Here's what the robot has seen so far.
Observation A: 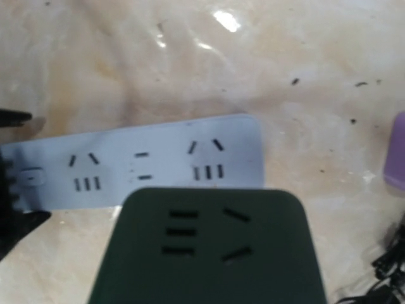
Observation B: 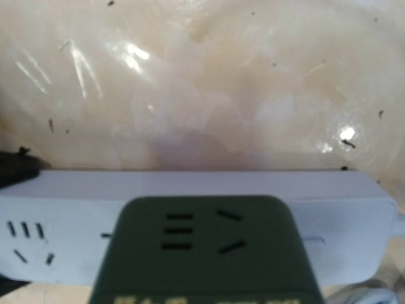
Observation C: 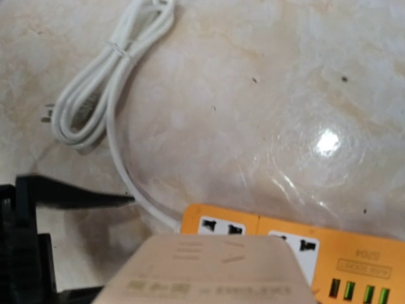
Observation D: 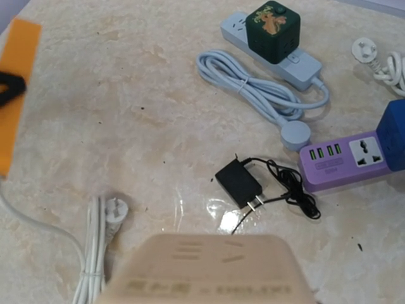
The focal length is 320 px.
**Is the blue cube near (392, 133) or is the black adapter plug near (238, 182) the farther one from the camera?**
The black adapter plug.

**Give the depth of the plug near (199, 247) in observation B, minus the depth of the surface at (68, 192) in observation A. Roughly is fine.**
-11 cm.

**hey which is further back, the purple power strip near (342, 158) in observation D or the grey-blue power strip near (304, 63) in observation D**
The grey-blue power strip.

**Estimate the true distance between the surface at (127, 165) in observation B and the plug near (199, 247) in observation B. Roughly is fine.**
About 7 cm.

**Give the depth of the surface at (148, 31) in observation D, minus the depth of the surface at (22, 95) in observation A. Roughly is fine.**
35 cm.

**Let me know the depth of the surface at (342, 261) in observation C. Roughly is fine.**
About 19 cm.

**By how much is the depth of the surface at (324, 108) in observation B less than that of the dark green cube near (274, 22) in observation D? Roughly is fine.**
27 cm.

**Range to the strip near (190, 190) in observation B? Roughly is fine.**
About 11 cm.

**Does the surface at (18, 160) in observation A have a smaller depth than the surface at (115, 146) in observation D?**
Yes.

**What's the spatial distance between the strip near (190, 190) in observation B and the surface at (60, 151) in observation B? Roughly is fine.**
About 6 cm.

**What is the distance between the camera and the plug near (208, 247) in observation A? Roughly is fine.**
About 7 cm.

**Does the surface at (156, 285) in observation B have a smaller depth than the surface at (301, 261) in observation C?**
Yes.

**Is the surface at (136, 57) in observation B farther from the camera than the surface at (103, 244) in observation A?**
No.

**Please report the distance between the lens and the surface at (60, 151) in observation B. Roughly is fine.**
About 13 cm.

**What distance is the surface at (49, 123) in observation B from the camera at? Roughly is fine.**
About 13 cm.

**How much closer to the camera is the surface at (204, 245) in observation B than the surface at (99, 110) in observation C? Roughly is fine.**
22 cm.

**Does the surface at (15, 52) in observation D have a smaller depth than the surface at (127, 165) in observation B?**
No.

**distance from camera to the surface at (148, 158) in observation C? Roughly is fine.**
About 29 cm.

